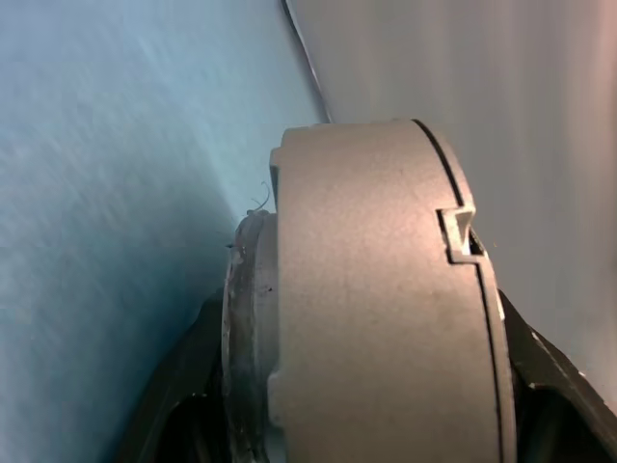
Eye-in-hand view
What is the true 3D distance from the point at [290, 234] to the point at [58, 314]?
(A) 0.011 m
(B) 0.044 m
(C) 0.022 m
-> (B) 0.044 m
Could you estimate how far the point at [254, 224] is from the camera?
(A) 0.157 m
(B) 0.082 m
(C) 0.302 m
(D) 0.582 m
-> (B) 0.082 m
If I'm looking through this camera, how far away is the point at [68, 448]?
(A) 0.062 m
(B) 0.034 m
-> (A) 0.062 m
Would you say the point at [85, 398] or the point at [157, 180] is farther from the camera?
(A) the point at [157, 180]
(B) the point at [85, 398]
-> (A) the point at [157, 180]
